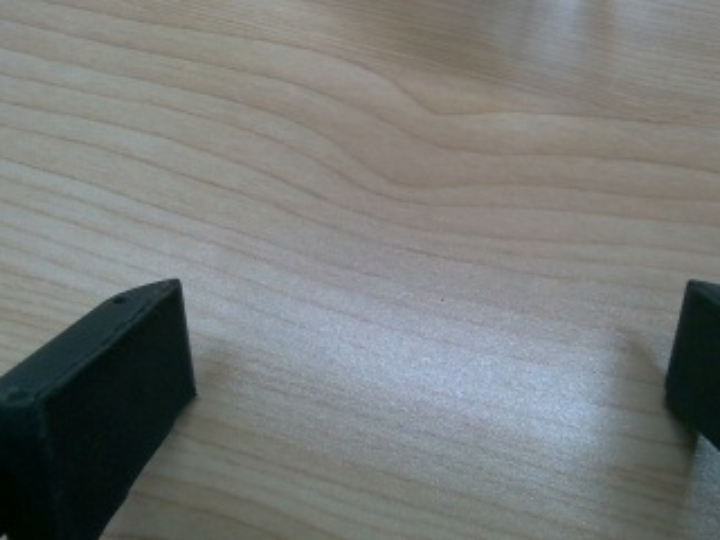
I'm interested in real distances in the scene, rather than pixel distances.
measured distance point (x=491, y=142) to point (x=460, y=361): 57 mm
point (x=712, y=111) / point (x=34, y=482) distance: 160 mm
point (x=372, y=32) depth estimate: 142 mm
point (x=187, y=151) depth: 125 mm
point (x=397, y=511)–point (x=187, y=151) distance: 96 mm
range offset point (x=460, y=361) behind point (x=34, y=482): 42 mm
point (x=712, y=111) depth: 124 mm
lens-to-point (x=397, y=511) distance: 87 mm
